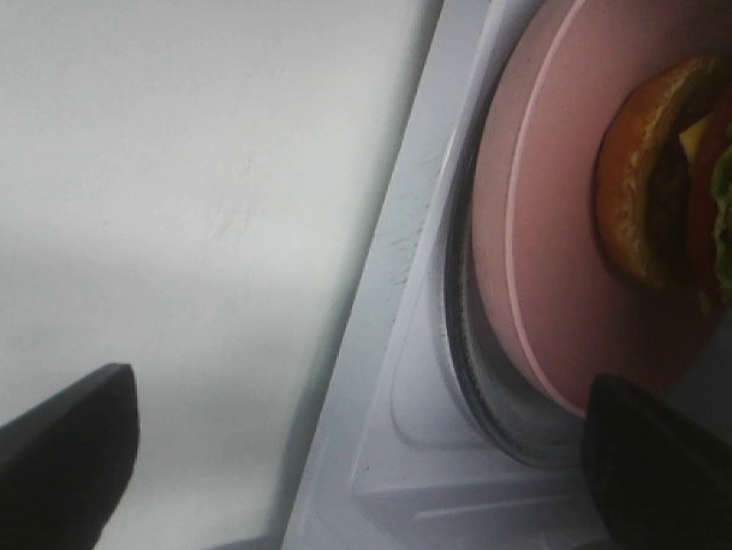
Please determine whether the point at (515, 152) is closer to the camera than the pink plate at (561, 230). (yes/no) Yes.
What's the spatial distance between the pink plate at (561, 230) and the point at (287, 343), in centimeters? roughly 12.7 cm
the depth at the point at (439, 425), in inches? I'd say 10.2 in.
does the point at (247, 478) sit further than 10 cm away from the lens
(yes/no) Yes.
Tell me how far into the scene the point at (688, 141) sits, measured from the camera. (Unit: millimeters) Maybe 232 mm.
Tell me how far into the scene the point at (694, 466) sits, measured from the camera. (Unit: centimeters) Somewhere near 8.9 cm.
